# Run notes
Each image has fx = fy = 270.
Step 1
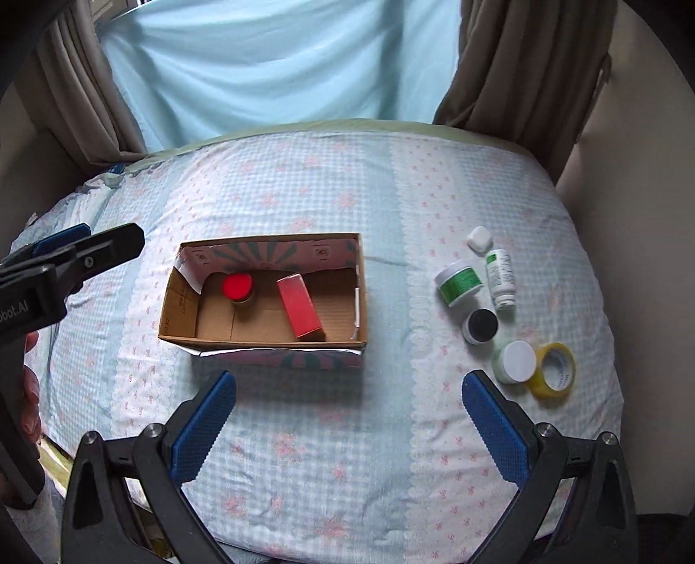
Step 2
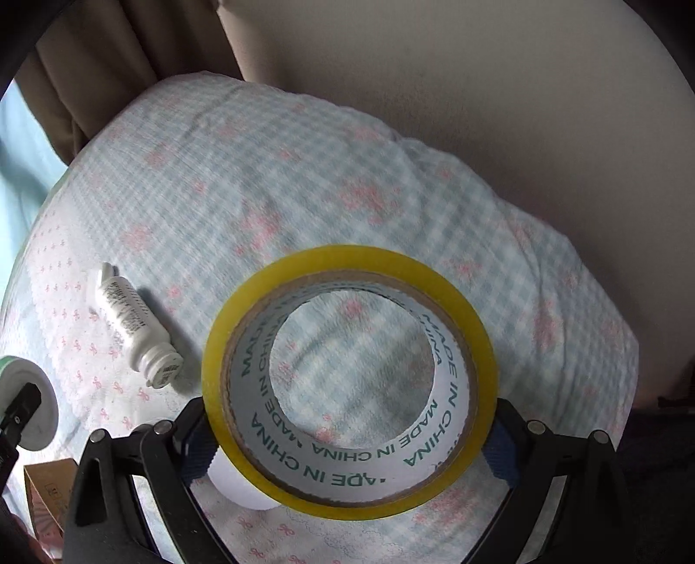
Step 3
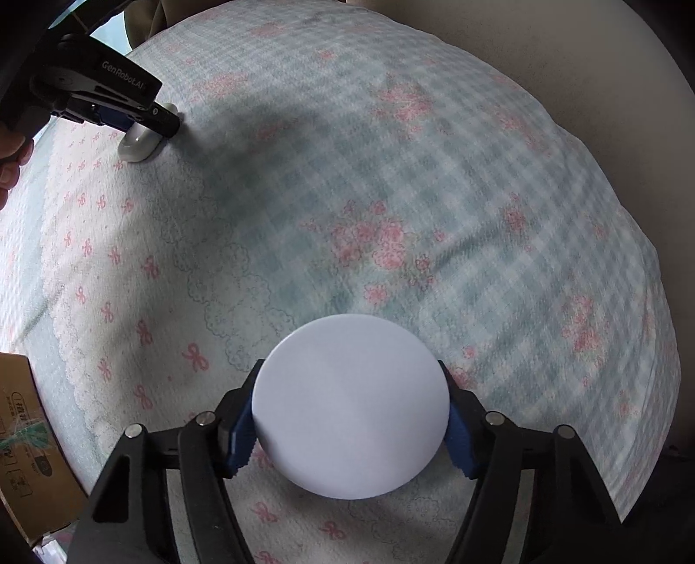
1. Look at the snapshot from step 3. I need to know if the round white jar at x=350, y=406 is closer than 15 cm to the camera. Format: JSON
{"value": true}
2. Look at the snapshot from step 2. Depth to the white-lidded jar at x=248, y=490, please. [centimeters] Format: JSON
{"value_cm": 15.9}
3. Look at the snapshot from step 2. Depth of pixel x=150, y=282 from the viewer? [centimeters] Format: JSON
{"value_cm": 22.9}
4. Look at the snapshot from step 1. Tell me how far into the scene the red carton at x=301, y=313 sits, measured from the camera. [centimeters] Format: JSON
{"value_cm": 39.9}
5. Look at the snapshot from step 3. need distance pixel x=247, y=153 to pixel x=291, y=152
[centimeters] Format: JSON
{"value_cm": 2.7}
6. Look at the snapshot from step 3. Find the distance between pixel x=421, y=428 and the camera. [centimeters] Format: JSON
{"value_cm": 7.8}
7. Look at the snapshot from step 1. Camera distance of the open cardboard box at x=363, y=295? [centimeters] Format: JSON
{"value_cm": 34.7}
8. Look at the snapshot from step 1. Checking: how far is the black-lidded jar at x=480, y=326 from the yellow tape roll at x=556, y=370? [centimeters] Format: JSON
{"value_cm": 20.2}
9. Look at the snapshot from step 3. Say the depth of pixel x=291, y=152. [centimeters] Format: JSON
{"value_cm": 13.2}
